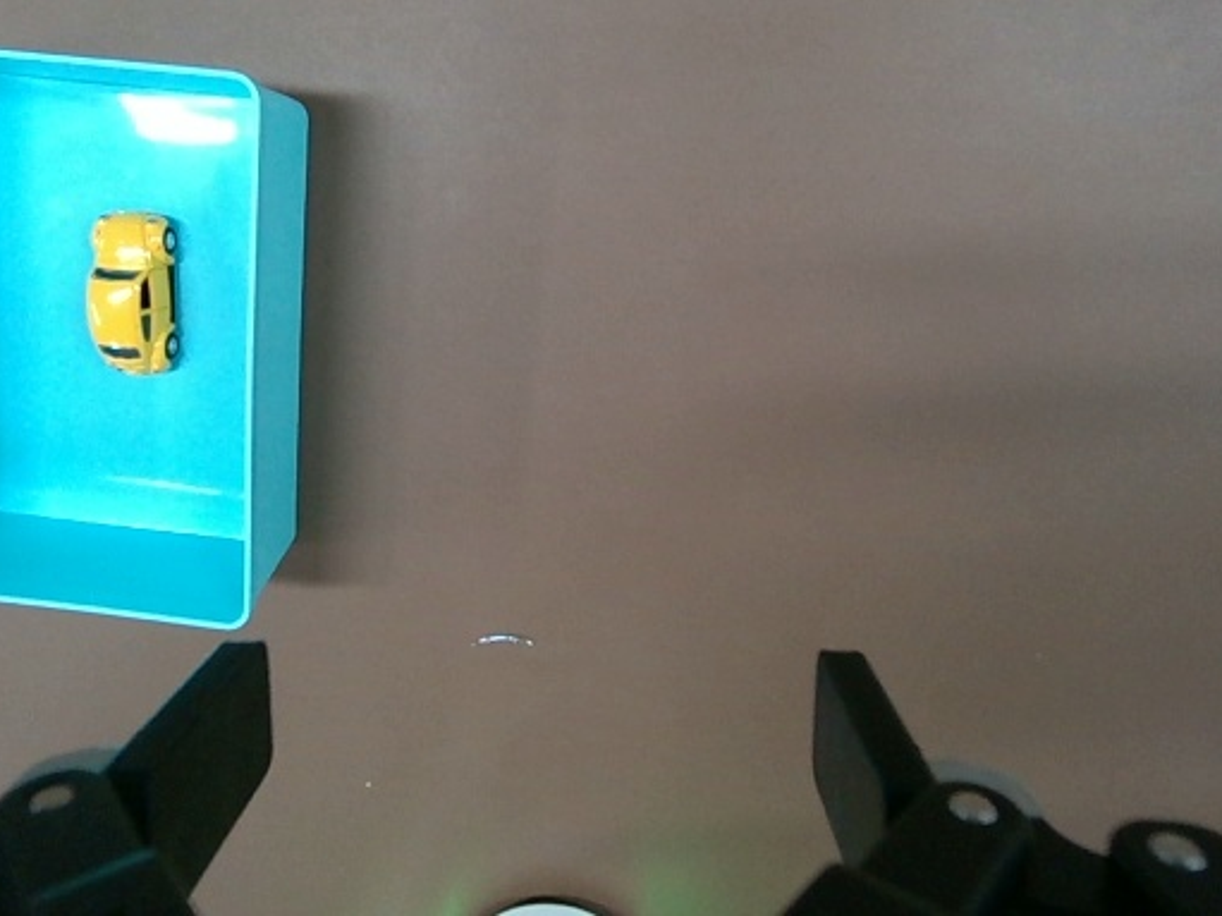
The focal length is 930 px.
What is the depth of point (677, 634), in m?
0.65
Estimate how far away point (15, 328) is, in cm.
62.1
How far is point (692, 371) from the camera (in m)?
0.61
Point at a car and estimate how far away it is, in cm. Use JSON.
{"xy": [130, 288], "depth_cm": 57.6}
